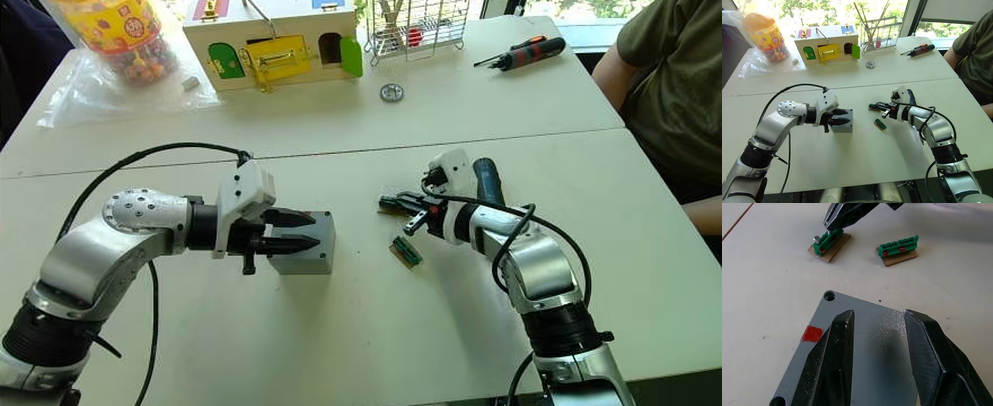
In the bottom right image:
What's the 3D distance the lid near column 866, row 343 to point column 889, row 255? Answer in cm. about 13.2 cm
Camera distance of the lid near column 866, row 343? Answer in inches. about 4.3 in
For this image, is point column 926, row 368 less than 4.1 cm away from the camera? no
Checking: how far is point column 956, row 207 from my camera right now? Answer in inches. about 10.4 in
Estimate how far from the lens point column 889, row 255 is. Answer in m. about 0.210 m
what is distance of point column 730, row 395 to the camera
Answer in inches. about 5.6 in
